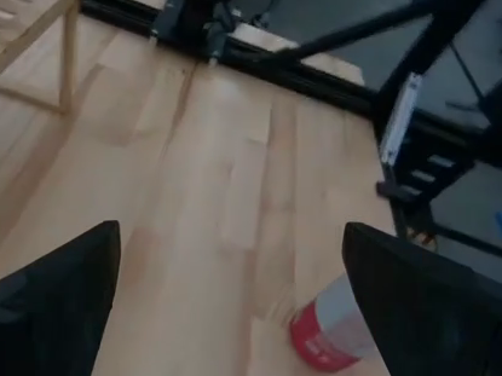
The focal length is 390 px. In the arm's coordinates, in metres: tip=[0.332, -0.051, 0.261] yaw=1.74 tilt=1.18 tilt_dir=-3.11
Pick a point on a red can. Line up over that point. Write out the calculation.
Red can: pixel (333, 341)
Going straight down, the gripper lands: below the picture
Offset right in the picture: about 0.174 m
Offset up in the picture: about 0.077 m
Picture right, in the arm's axes = (cos(yaw), sin(yaw)) = (cos(1.74), sin(1.74)) = (-0.168, 0.986)
Picture up, in the arm's axes = (-sin(yaw), cos(yaw)) = (-0.986, -0.168)
Move = offset right * picture right + offset up * picture up = 0.174 * (-0.168, 0.986) + 0.077 * (-0.986, -0.168) = (-0.105, 0.159) m
Target = tip + move = (0.332, -0.051) + (-0.105, 0.159) = (0.227, 0.108) m
Length of the move = sqrt((-0.105)^2 + 0.159^2) = 0.191 m
Lined up to begin with (within 0.02 m)? 0.191 >= 0.02, so no
